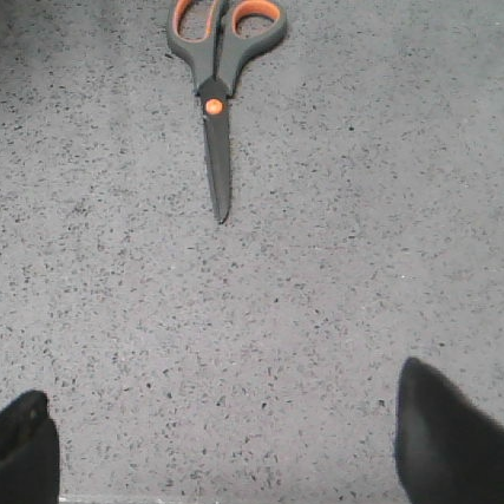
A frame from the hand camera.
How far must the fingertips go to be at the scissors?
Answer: about 29 cm
